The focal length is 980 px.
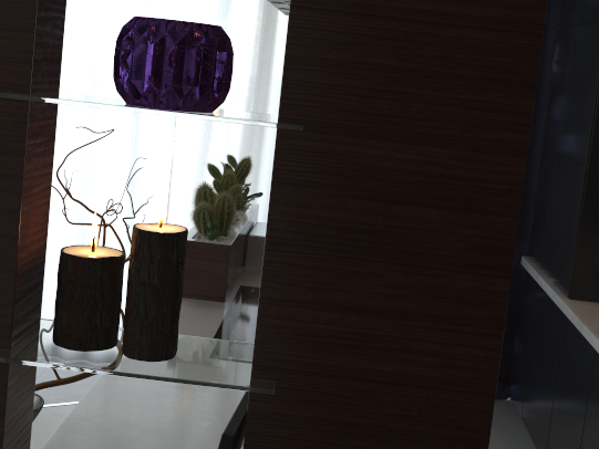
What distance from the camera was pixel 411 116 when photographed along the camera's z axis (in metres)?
1.06

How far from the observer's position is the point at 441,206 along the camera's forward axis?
1072 mm

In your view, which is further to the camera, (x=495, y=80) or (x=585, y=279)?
(x=585, y=279)

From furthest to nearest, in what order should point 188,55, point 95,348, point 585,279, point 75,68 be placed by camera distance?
point 75,68 > point 585,279 > point 95,348 > point 188,55

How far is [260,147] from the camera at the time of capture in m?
5.12

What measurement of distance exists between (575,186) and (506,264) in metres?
3.21

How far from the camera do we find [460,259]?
1080 mm

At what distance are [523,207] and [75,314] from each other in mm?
4140

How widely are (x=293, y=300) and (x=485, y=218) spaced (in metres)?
0.23

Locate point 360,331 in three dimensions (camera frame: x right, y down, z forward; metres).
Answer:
(0.07, 0.12, 1.10)

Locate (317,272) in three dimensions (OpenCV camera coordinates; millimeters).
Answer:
(20, 53, 1091)

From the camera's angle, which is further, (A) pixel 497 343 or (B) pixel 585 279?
(B) pixel 585 279

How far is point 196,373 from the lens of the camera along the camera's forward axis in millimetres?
1113

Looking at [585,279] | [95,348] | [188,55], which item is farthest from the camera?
[585,279]

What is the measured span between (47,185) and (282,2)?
2.09 m

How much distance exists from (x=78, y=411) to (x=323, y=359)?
1.33 meters

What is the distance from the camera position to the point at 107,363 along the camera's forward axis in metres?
1.11

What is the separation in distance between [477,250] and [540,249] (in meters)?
3.75

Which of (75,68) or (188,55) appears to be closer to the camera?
(188,55)

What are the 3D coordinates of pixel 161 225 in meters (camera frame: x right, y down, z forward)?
(-0.16, 0.00, 1.13)

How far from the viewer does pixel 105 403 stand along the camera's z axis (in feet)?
7.75

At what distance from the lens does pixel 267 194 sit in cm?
512

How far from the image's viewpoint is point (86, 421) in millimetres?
2239
